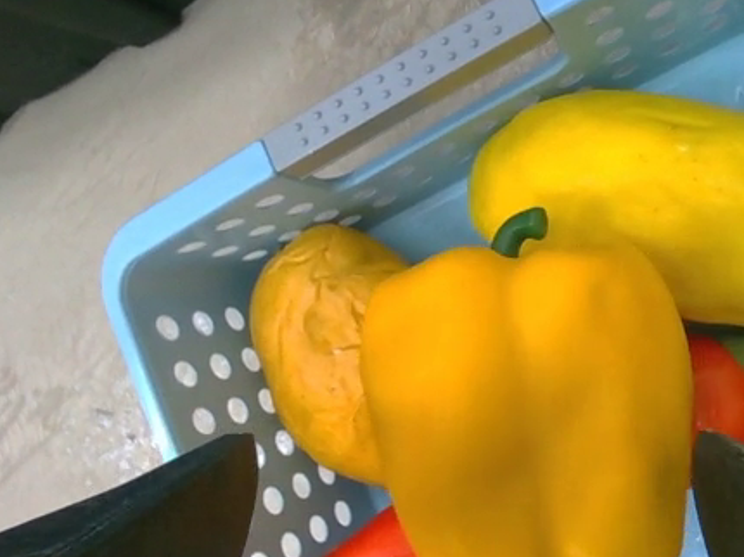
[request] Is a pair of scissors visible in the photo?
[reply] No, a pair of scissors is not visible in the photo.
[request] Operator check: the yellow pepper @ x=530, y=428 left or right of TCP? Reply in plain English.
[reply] Right, that's it.
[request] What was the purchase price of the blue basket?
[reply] Cannot be determined from the photo
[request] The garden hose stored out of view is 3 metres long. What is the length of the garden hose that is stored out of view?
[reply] The garden hose is 3 metres long.
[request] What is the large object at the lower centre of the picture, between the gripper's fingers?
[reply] A yellow bell pepper
